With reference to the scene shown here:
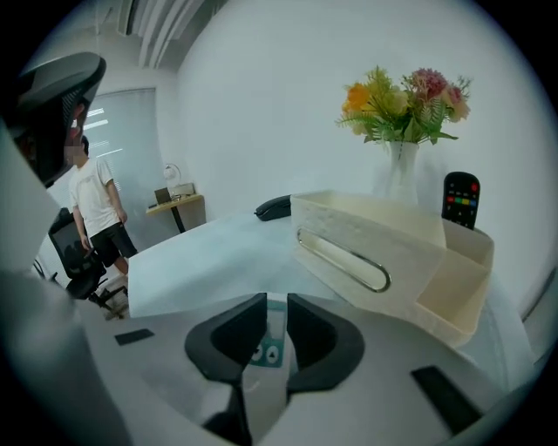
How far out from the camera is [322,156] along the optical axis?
0.449 m

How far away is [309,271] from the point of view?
0.193 m

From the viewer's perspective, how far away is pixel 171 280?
0.181 m

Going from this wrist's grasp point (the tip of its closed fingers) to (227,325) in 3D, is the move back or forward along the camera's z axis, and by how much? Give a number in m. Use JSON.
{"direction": "back", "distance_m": 0.046}

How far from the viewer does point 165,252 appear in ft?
0.847

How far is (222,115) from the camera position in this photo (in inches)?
26.65

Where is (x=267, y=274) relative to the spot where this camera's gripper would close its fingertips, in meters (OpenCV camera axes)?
(-0.010, 0.020, 0.087)

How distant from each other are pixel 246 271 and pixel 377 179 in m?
0.469

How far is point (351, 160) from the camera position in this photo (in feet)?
1.283

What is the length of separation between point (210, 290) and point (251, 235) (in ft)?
0.541

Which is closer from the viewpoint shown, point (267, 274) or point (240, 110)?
point (267, 274)

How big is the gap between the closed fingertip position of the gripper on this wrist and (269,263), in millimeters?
112

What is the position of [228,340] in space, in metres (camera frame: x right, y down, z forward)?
(-0.029, 0.066, 0.060)

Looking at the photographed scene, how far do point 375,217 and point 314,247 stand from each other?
11.3 centimetres

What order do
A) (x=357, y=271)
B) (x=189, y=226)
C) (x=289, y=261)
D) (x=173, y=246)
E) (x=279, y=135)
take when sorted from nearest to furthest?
(x=357, y=271) → (x=289, y=261) → (x=173, y=246) → (x=279, y=135) → (x=189, y=226)

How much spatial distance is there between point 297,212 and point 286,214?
8.93 inches

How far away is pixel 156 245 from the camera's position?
28.9cm

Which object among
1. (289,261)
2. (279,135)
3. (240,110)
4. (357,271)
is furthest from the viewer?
(240,110)

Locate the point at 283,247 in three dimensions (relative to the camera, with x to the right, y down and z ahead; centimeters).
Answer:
(1.0, 4.2, 25.7)

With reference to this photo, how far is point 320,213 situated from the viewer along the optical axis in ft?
0.458

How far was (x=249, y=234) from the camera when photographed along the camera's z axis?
1.044 feet

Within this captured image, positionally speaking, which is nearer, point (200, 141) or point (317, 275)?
point (317, 275)

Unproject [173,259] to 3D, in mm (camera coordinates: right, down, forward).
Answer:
(-227, 70, 235)

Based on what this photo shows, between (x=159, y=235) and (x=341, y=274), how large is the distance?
6.720ft

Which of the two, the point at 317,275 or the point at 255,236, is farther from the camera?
the point at 255,236

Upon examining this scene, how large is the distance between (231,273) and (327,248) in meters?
0.151

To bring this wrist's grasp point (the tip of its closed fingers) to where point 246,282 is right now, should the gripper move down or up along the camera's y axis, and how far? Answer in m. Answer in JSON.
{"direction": "down", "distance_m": 0.029}
